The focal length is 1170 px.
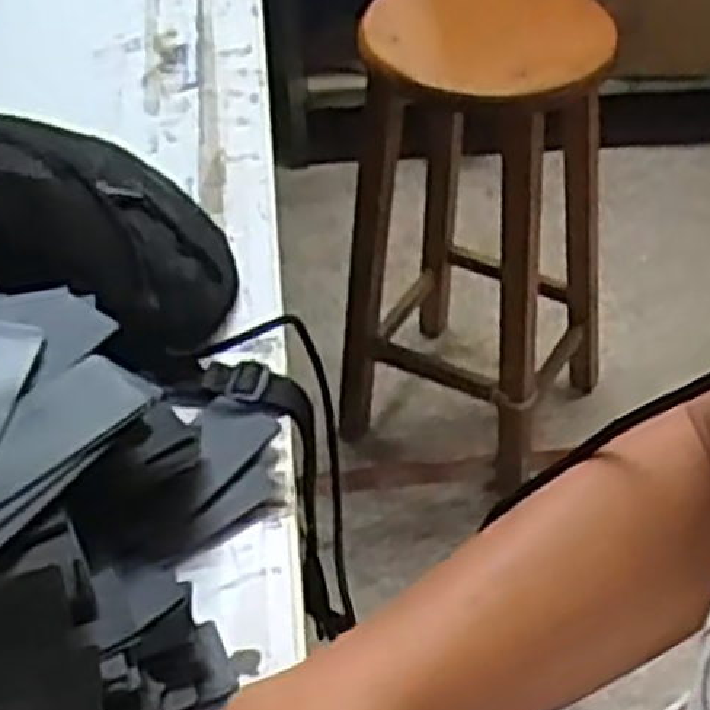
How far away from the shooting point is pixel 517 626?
38.2 cm

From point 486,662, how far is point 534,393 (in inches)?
45.28

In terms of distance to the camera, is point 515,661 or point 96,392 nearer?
point 515,661

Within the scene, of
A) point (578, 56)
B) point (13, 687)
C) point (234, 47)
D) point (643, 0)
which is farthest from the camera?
point (643, 0)

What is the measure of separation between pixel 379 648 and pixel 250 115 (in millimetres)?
630

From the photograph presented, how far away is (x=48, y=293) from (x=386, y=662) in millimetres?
367

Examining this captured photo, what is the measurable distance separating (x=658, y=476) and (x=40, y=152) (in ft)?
1.56

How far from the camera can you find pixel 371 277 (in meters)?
1.59

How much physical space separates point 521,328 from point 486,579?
1.08 meters

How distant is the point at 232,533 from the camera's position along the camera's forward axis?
0.62 meters

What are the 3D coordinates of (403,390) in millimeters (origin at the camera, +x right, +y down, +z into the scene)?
(75, 55, 1792)

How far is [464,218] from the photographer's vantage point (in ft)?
6.95

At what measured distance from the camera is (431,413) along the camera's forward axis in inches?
69.25

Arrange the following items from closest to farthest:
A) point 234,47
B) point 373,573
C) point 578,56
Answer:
point 234,47 < point 578,56 < point 373,573

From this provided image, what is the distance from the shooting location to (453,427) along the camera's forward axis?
1.74m

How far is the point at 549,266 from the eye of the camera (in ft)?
5.47

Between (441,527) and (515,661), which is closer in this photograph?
(515,661)

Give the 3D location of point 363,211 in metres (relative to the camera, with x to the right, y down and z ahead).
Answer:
(0.011, -0.184, 1.516)

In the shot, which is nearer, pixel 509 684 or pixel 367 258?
pixel 509 684

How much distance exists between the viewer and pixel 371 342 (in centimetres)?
167.8

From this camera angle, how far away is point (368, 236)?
1541 mm

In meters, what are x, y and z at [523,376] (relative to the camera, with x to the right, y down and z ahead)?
(0.215, 0.027, 1.485)

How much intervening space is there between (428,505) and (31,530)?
3.680 ft
